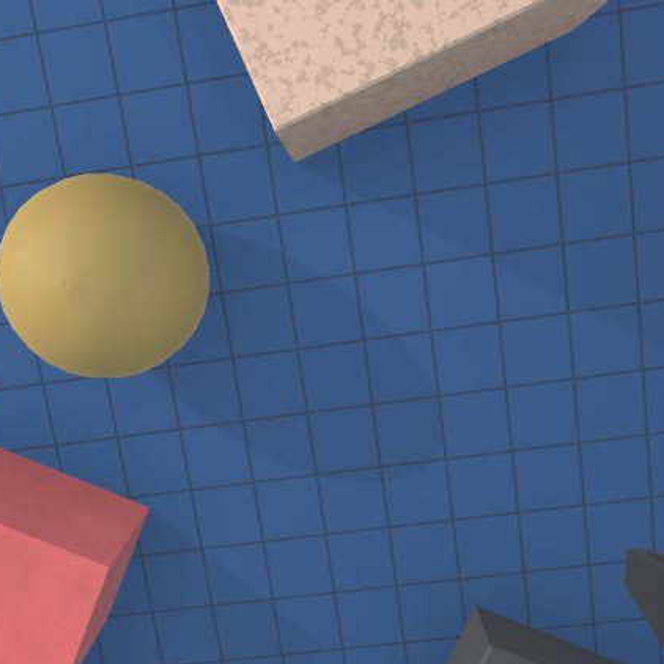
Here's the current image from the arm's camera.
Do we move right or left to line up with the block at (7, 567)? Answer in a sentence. The lateral correction needed for the block at (7, 567) is to the left.
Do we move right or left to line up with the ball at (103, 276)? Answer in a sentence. The lateral correction needed for the ball at (103, 276) is to the left.
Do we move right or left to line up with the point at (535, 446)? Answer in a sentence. The lateral correction needed for the point at (535, 446) is to the right.
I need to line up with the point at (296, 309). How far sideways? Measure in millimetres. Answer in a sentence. To be in line with the point at (296, 309), the fingertips should slide 2 mm right.
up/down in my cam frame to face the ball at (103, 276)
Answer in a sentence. In the wrist camera frame, the gripper points at the ball at (103, 276) by going up.
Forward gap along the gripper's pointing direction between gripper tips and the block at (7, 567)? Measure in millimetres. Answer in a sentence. The axial distance from the jaws to the block at (7, 567) is 114 mm.
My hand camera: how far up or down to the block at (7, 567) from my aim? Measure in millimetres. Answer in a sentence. Aligning the fingers with the block at (7, 567), as seen in the wrist camera, takes a vertical move of 65 mm down.
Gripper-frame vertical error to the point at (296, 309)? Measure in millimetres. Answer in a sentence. The TCP, moving up or down in the tool frame to center on the point at (296, 309), needs to go 17 mm up.
